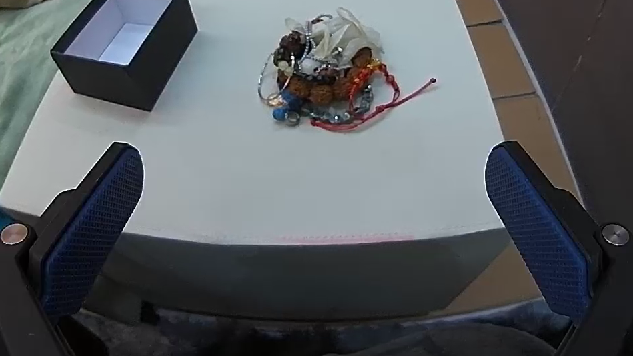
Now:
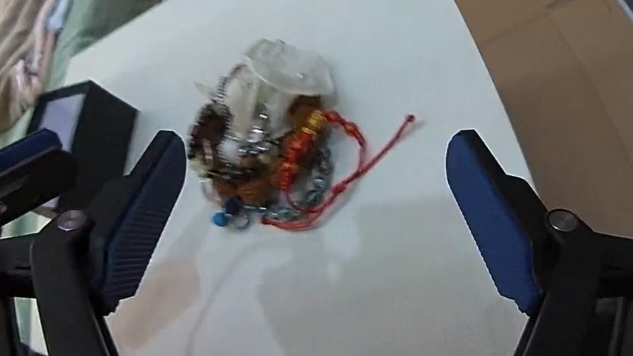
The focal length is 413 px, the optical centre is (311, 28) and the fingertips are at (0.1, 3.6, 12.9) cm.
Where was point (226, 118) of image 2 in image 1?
[307, 46]
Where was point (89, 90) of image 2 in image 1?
out of view
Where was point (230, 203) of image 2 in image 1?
[294, 102]
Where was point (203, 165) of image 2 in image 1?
[289, 68]
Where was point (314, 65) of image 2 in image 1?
[375, 35]
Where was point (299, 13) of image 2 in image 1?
[356, 6]
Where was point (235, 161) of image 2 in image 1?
[312, 72]
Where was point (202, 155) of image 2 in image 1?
[288, 62]
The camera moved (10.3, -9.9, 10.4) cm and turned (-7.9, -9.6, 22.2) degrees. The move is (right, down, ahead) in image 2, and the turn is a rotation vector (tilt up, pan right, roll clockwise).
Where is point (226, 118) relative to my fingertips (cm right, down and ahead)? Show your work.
In image 1: (307, 46)
Lens distortion: small
Without the rotation = (307, 46) rotated by (7.9, 9.6, -22.2) degrees = (371, -23)
Shift in x = 371 − 226 = 145 px
Pixels from centre = 371 − 311 = 60 px
Depth = (focal length × move right − pixels from centre × move ahead) / shift = (413 × 10.3 − 60 × 10.4) / 145 = (4253.9 − 624) / 145 = 3629.9 / 145 = 25.0 cm
Right of the camera ≈ -5.3 cm
Down from the camera ≈ 5.6 cm
From the fingertips = (right, down, depth) − fingertips = (-5.3, 5.6, 25.0) − (0.1, 3.6, 12.9) = (-5.4, 2.0, 12.1) cm
Would closing now pinch that exact spot? no
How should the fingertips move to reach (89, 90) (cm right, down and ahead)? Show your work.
In image 1: out of view, so can't triangulate
Depth ≈ 29.6 cm
Right of the camera ≈ -17.9 cm
Down from the camera ≈ 5.0 cm
From the fingertips = (right, down, depth) − fingertips = (-17.9, 5.0, 29.6) − (0.1, 3.6, 12.9) = (-18.0, 1.4, 16.7) cm
Would closing now pinch that exact spot? no
